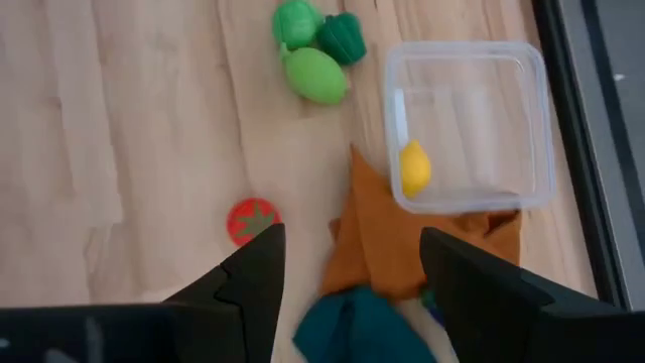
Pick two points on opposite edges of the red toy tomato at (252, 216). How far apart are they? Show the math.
Real size ≈ 4.8 cm
Opposite edges: (228, 231), (271, 205)
Size in the image = sqrt((271 - 228)^2 + (231 - 205)^2) = 50 px
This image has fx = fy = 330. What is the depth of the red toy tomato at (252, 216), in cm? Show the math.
Distance = focal length * real size / size in the image = 330 * 4.8 / 50 = 31.7 cm
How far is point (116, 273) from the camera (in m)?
0.346
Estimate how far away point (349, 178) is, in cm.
37.6
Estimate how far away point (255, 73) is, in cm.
37.4
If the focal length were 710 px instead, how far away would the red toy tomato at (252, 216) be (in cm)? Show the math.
Distance = focal length * real size / size in the image = 710 * 4.8 / 50 = 68.2 cm
